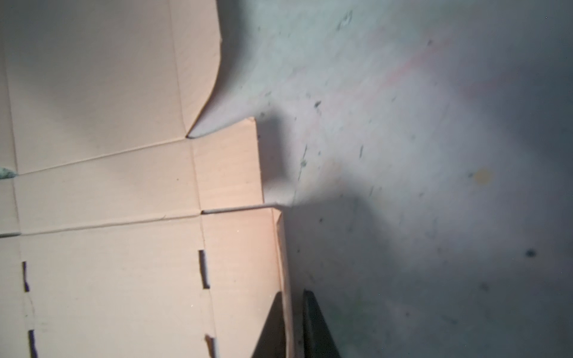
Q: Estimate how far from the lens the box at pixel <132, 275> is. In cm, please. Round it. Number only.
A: 12
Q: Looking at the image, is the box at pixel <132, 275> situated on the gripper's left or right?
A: left
